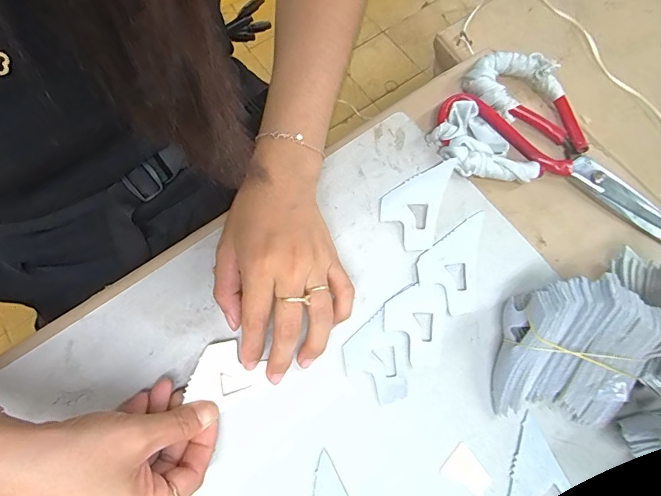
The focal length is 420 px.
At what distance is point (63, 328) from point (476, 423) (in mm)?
308

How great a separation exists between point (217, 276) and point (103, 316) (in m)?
0.099

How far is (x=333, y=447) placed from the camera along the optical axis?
28.5 cm

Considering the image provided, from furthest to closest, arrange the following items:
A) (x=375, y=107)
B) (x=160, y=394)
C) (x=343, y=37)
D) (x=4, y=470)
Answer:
(x=375, y=107), (x=343, y=37), (x=160, y=394), (x=4, y=470)

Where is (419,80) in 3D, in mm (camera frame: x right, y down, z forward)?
(270, -514, 1294)

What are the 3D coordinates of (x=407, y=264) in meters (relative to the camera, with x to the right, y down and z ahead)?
(0.059, 0.013, 0.326)

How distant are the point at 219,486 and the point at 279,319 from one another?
0.121 metres

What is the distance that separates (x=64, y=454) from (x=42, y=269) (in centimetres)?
17.5

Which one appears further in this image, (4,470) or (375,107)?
(375,107)

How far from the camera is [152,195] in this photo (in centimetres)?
30.8

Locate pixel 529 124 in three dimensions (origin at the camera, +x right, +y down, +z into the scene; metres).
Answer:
(0.168, -0.105, 0.362)

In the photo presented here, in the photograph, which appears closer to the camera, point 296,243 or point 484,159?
point 296,243

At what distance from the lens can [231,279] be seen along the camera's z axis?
290 millimetres

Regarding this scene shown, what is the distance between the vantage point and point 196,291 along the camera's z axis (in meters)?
0.319

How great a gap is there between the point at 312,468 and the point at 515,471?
0.132 metres

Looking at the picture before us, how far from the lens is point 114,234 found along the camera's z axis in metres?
0.311

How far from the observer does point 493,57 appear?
366 mm

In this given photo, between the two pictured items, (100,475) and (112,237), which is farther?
(112,237)

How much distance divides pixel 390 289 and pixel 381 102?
110.8cm

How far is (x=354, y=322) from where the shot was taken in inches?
12.21

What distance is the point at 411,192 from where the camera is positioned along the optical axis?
0.340 m

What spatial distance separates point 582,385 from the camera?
0.925ft

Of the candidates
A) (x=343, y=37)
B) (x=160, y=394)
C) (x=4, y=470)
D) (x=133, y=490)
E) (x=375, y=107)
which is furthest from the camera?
(x=375, y=107)
